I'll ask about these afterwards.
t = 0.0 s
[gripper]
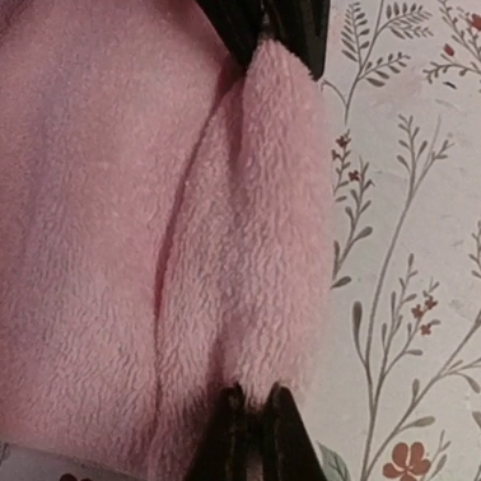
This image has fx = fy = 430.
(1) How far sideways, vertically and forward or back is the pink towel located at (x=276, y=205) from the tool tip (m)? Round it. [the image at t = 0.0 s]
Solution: Right: 0.00 m, up: 0.04 m, forward: 0.03 m.
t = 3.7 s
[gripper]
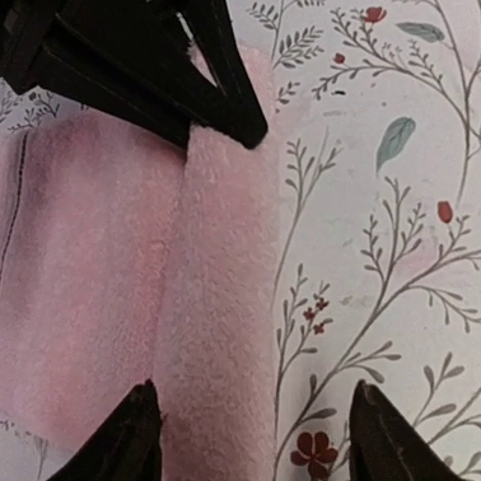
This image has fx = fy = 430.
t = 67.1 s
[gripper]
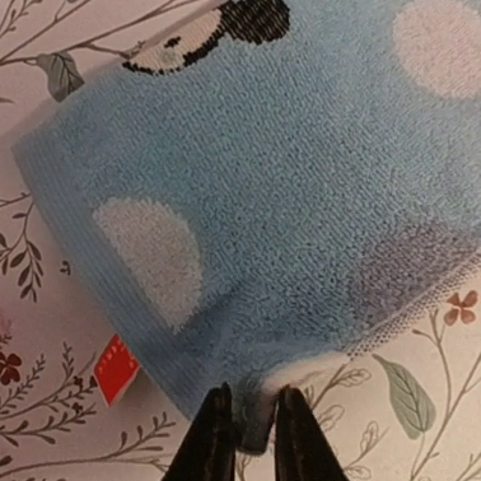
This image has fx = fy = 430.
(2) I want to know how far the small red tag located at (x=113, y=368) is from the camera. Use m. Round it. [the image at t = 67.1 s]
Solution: 0.14 m.
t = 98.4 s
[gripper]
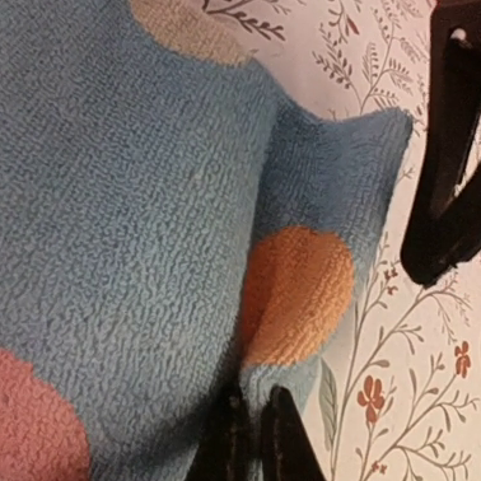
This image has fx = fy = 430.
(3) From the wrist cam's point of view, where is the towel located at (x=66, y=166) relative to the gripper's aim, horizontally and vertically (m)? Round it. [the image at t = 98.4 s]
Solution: Left: 0.04 m, up: 0.06 m.
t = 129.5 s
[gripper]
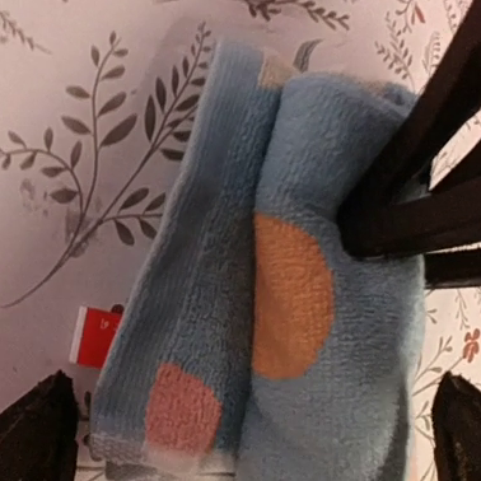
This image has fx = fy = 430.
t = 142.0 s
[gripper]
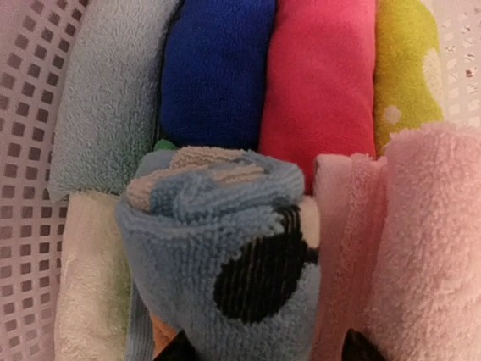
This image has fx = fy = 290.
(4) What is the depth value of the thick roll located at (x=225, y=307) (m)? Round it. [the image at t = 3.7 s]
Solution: 0.11 m.
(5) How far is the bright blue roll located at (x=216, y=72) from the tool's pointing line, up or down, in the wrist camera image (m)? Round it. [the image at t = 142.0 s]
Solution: Up: 0.09 m.
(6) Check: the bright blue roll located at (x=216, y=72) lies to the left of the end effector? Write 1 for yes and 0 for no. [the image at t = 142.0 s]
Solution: 1
